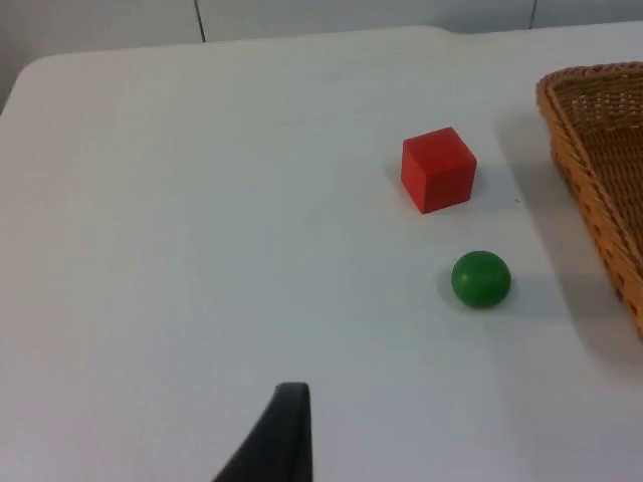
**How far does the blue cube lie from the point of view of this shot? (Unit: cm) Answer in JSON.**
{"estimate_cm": null}

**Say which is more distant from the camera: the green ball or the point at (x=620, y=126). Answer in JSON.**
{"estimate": "point at (x=620, y=126)"}

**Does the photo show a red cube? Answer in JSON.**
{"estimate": true}

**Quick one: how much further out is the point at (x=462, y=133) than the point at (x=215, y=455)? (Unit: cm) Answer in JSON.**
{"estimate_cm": 52.9}

